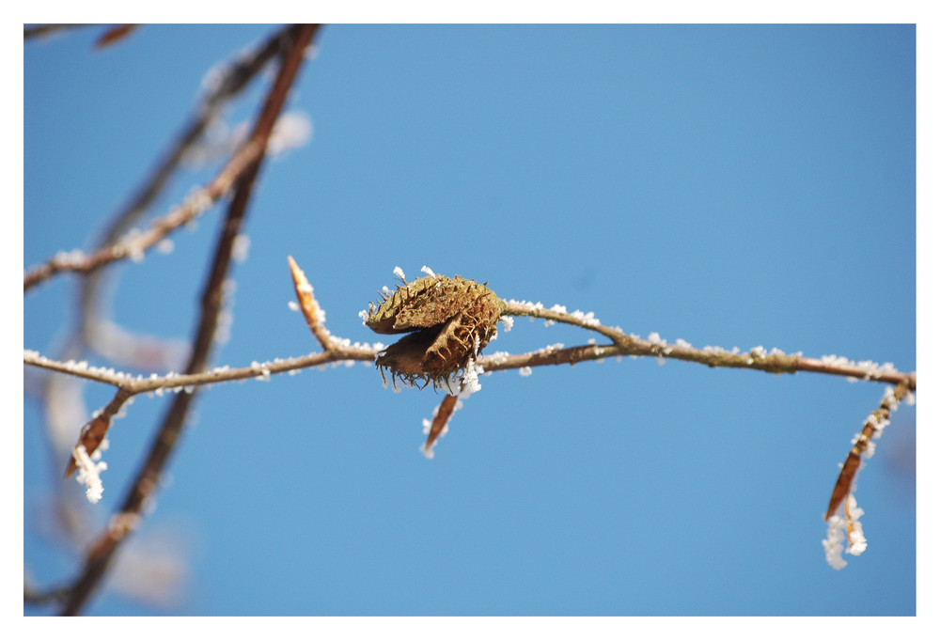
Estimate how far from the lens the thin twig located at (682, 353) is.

160 mm.

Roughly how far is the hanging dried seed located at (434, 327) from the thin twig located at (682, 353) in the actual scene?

39 mm.

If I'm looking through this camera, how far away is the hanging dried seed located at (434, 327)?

151 mm.

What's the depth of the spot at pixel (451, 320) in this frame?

149 mm.

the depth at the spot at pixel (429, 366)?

149 mm.

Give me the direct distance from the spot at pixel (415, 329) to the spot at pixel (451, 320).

7 mm.

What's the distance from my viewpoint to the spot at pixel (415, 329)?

154 mm.

